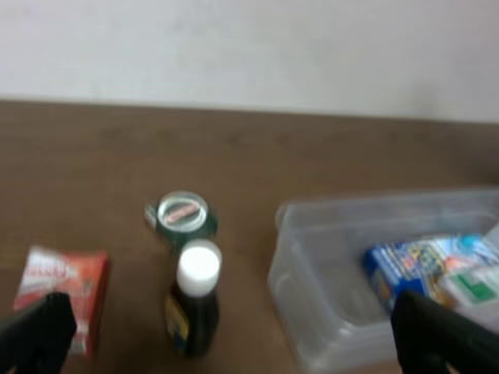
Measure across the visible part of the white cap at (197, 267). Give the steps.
Physical size ~ 2.9 cm
Edge pixels: (178, 265), (219, 271)
Size in the image = sqrt((219 - 178)**2 + (271 - 265)**2) = 41 px
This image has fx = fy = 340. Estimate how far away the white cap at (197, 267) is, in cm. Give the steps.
Distance from the camera = focal length * physical size / size in the image = 340 * 2.9 / 41 = 24.0 cm
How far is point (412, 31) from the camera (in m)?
0.62
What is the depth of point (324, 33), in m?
0.59
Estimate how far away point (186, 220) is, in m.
0.39
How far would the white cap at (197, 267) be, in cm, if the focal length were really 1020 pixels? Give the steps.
Distance from the camera = focal length * physical size / size in the image = 1020 * 2.9 / 41 = 72.1 cm
